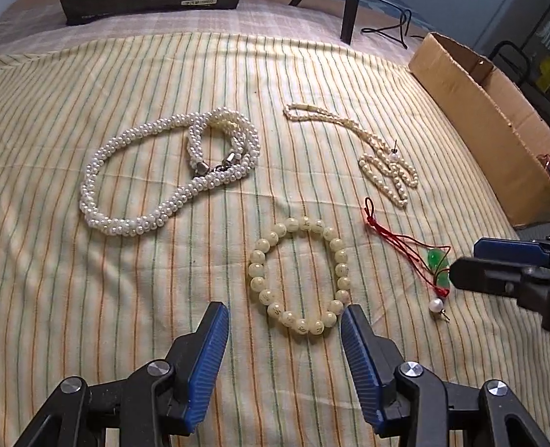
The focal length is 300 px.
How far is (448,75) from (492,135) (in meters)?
0.088

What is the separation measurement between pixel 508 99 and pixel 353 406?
463 millimetres

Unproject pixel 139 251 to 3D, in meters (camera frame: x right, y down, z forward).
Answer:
(-0.067, 0.013, 0.139)

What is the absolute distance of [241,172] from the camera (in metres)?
0.176

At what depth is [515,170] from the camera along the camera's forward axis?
0.210 meters

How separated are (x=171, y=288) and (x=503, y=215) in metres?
0.286

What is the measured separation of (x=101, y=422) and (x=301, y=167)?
0.571ft

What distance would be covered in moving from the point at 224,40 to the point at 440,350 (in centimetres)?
31.4

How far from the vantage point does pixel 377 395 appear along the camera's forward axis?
68 mm

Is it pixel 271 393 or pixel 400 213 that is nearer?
pixel 271 393

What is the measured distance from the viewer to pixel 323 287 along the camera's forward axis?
15.5 centimetres

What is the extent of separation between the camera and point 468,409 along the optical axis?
58mm

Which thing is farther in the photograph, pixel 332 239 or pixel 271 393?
pixel 332 239

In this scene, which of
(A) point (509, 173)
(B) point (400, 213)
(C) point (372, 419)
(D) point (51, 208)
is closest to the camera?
(C) point (372, 419)

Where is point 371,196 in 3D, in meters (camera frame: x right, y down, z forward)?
(0.064, -0.019, 0.193)

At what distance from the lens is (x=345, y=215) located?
0.591 feet

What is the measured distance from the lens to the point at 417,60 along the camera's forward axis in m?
0.312

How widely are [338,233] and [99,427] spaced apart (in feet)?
0.498

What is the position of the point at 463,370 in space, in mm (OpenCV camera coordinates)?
(117, 90, 144)

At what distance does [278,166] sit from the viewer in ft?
0.624

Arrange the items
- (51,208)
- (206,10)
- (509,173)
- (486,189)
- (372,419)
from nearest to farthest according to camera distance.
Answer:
(372,419)
(51,208)
(509,173)
(486,189)
(206,10)

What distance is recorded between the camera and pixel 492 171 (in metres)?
0.241
